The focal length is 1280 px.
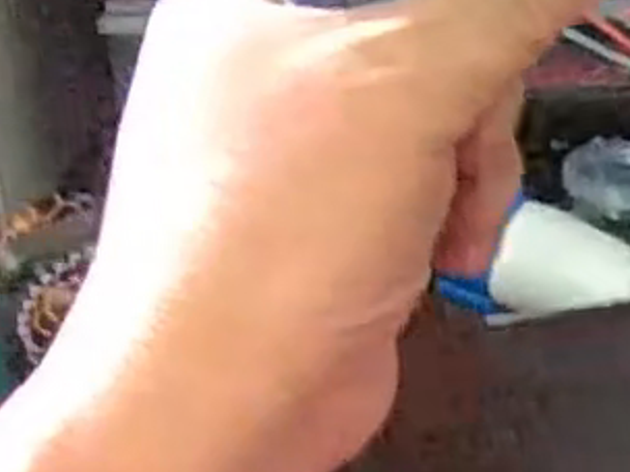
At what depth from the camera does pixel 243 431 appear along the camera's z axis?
19.5 cm

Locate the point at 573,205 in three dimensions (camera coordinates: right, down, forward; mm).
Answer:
(146, -18, 749)

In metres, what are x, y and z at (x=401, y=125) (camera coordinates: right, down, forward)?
(0.013, -0.017, 0.198)

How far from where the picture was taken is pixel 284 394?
198 millimetres

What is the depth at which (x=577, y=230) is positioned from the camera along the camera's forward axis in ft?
2.310

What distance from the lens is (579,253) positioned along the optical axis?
27.45 inches

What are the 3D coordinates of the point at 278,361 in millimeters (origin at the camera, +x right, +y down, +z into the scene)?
(-6, 19, 196)

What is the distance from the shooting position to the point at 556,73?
0.752m

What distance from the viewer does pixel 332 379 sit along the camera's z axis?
0.204 m

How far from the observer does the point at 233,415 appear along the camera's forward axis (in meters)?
0.194

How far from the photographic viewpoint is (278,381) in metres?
0.197

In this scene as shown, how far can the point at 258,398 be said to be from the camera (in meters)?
0.195
